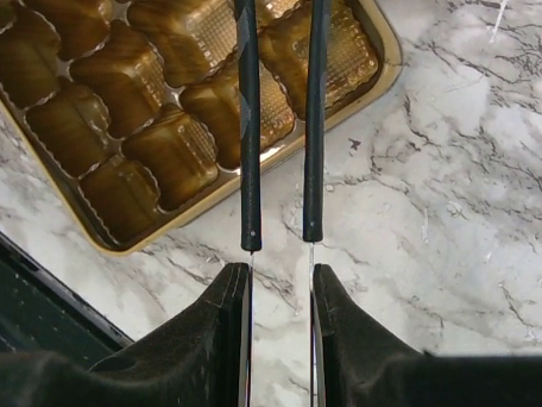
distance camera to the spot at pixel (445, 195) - 239 mm
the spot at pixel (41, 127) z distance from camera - 255 mm
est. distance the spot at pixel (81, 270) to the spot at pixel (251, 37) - 265 mm
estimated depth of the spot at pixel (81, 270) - 340 mm
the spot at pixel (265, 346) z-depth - 303 mm
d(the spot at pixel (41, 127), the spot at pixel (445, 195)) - 217 mm
